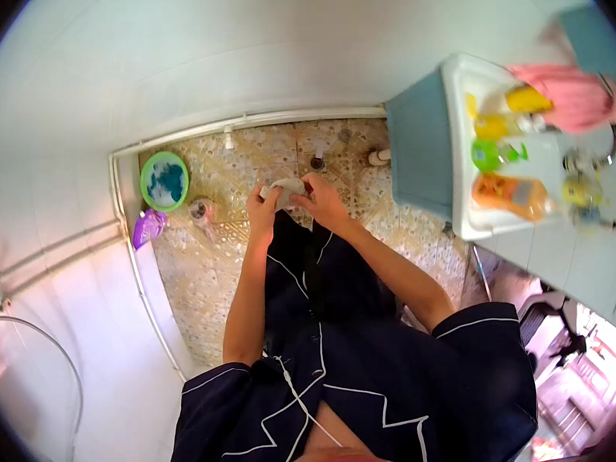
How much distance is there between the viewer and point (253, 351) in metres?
0.381

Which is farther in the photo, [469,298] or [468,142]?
[469,298]

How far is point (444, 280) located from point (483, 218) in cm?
115.2

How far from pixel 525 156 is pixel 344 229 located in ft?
1.460

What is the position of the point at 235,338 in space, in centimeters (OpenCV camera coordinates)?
(-12.9, 19.1, 37.4)

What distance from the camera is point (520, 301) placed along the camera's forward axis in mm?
1427

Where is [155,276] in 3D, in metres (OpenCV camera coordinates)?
(-0.986, 0.298, 1.273)

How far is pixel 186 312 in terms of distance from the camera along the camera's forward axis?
56.51 inches

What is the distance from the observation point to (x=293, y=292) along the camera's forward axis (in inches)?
20.09

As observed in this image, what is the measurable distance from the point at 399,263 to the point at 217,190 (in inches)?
45.30

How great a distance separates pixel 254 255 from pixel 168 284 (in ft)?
4.303

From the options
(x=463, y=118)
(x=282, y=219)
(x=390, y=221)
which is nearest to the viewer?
(x=463, y=118)

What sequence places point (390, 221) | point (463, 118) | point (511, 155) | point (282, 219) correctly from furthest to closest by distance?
point (390, 221) > point (282, 219) > point (463, 118) > point (511, 155)

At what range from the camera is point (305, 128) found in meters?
1.207

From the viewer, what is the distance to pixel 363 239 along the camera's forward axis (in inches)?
17.38

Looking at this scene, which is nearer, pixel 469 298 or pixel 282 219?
pixel 282 219

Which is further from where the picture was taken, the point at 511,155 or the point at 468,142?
the point at 468,142

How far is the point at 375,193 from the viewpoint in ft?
4.325

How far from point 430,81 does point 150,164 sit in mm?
1388

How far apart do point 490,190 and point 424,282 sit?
0.303 m

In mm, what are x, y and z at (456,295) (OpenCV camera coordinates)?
(1101, 483, 1460)

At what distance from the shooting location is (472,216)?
48.6 centimetres

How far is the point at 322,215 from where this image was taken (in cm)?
46.7
